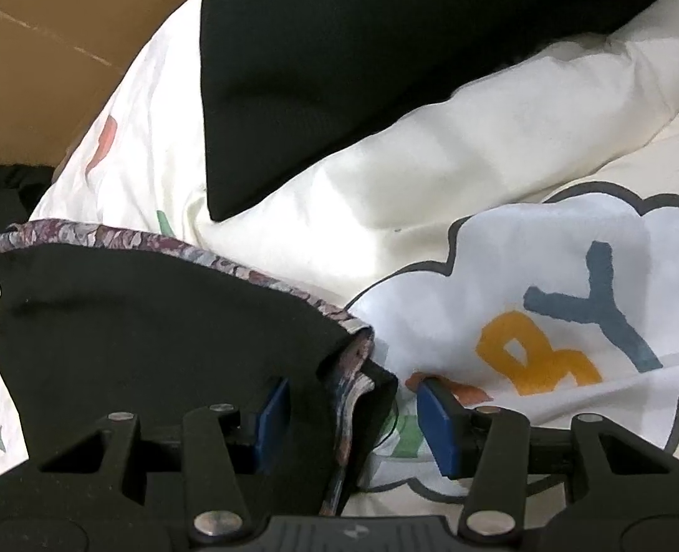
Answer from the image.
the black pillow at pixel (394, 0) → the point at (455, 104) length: 4 centimeters
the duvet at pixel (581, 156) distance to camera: 13 centimeters
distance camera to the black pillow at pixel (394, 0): 14 centimeters
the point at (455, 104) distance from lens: 16 centimeters
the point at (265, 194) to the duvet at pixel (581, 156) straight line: 15 centimeters
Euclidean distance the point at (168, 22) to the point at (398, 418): 39 centimeters
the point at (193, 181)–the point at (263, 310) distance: 12 centimeters
